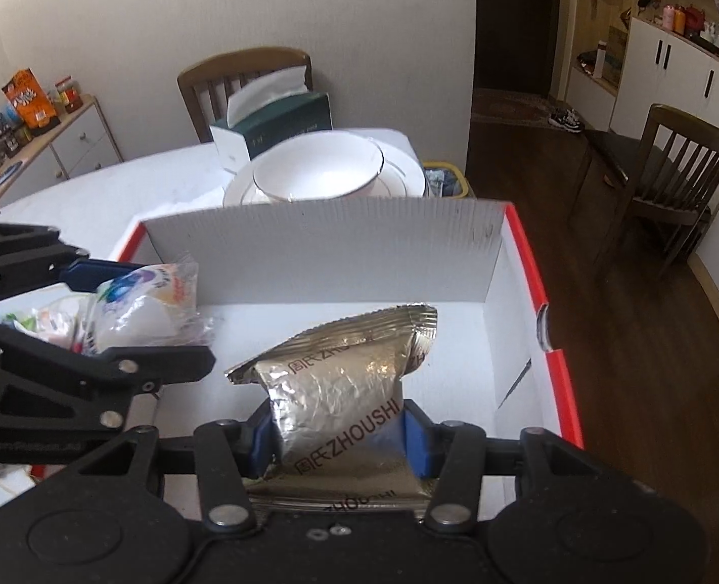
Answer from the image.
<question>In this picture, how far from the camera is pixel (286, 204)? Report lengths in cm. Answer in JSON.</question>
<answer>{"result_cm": 25.0}</answer>
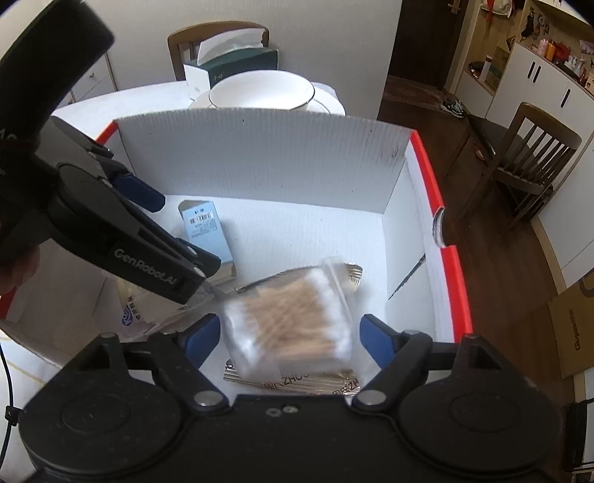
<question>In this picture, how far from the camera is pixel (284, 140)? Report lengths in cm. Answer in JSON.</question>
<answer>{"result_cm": 22.2}</answer>
